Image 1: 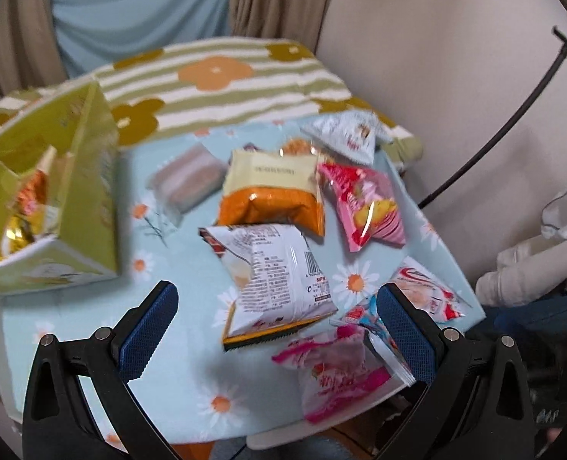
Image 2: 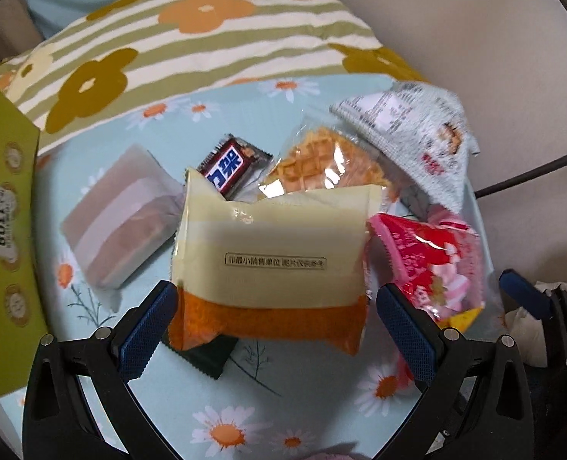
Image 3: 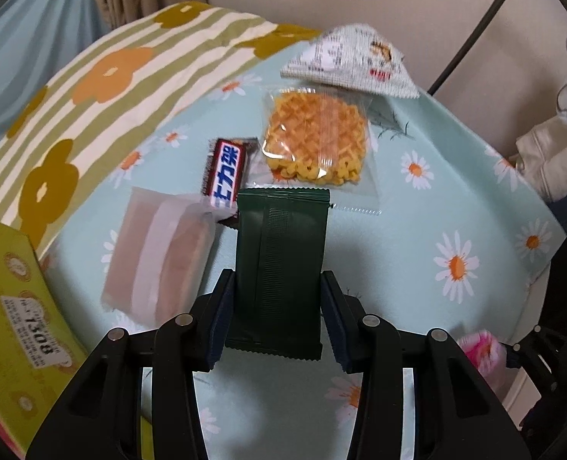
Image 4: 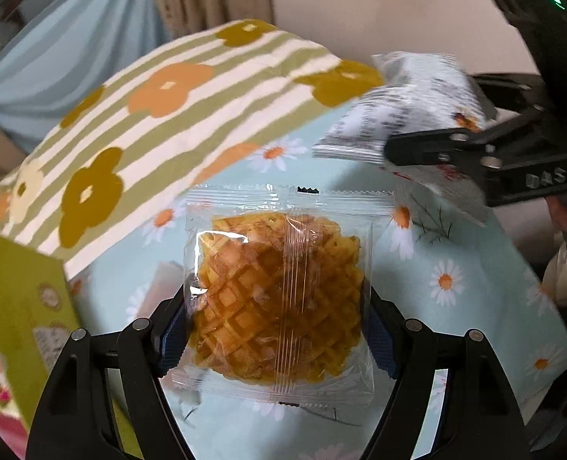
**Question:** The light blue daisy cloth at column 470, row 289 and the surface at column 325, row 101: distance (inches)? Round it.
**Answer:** Roughly 17 inches.

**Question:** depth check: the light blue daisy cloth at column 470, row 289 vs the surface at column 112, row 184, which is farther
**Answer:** It's the surface at column 112, row 184.

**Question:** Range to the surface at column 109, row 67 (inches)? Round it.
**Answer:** Roughly 28 inches.

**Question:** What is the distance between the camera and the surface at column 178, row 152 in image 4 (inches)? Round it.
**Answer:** The camera is 19 inches from the surface at column 178, row 152 in image 4.

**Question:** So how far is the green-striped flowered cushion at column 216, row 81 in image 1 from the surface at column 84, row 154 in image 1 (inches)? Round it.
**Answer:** Approximately 28 inches.

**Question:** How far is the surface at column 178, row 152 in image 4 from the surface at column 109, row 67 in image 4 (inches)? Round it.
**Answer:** It comes to 38 inches.

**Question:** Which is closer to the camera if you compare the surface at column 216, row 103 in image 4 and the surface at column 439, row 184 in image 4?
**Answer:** Going with the surface at column 439, row 184 in image 4.

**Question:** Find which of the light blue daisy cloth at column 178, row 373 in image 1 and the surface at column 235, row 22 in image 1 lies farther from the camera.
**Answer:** The surface at column 235, row 22 in image 1 is the farther one.

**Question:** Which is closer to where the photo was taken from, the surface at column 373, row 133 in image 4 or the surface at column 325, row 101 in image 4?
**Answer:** The surface at column 373, row 133 in image 4 is nearer.

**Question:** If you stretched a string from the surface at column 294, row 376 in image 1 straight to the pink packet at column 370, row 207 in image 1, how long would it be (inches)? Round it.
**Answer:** About 8 inches apart.

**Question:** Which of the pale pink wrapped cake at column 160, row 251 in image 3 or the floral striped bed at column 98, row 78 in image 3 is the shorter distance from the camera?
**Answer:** The pale pink wrapped cake is closer.

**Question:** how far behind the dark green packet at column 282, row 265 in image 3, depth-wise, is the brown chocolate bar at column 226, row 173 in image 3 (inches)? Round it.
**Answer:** 2 inches, approximately.

